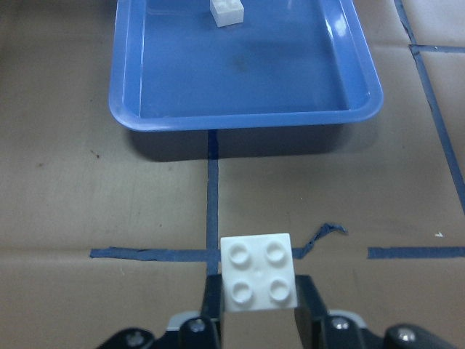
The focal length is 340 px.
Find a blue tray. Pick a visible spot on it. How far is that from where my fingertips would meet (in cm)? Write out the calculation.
Where the fingertips would meet: at (259, 298), depth ≈ 16.0 cm
Blue tray: at (294, 65), depth ≈ 37.9 cm
Ahead = object depth − fingertip depth = 37.9 − 16.0 = 21.9 cm
Right of the fingertips ≈ 5.4 cm
Down from the fingertips ≈ -18.0 cm
Distance = √(ahead² + right² + down²) = √(21.9² + 5.4² + (-18.0)²) = 28.9 cm
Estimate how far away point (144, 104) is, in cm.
34.7
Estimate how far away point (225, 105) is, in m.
0.352
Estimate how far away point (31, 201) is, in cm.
29.8
